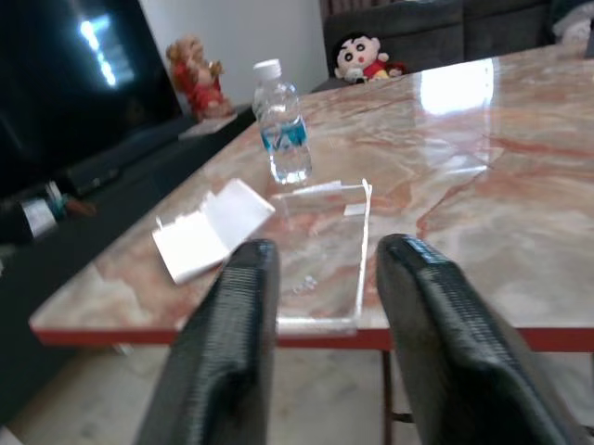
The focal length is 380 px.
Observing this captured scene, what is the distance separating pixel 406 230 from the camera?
1.028ft

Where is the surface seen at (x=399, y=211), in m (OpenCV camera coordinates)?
(0.091, -0.010, 0.342)

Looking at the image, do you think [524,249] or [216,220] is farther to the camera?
[216,220]

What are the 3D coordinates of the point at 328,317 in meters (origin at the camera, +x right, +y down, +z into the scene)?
(0.019, 0.061, 0.245)

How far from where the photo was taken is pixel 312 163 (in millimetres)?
511

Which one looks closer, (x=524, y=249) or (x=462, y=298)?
(x=462, y=298)

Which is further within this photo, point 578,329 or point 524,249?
point 524,249

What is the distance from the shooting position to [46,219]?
40.55 inches

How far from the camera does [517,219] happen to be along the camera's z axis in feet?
0.955

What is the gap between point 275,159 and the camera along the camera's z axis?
451 mm

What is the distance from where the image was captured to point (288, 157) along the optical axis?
1.464 feet

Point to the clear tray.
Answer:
(324, 249)

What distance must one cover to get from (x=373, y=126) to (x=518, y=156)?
0.819 feet

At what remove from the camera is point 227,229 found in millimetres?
362

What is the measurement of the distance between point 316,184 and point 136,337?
0.826 feet

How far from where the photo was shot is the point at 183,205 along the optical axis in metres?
0.494

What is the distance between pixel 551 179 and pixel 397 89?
20.98 inches

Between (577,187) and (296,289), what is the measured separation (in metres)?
0.248
